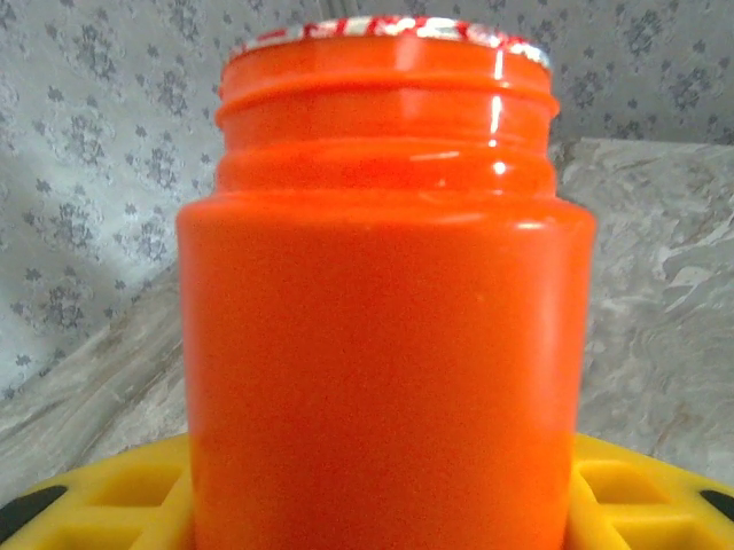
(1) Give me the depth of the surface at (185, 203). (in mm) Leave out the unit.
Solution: 560
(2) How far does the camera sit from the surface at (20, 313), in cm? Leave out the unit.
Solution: 43.4
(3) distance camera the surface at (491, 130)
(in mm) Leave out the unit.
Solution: 53
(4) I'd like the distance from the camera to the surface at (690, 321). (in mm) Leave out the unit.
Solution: 329
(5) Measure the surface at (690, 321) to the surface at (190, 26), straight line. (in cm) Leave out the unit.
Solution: 58.7
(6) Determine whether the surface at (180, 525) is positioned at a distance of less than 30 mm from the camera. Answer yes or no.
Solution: No.
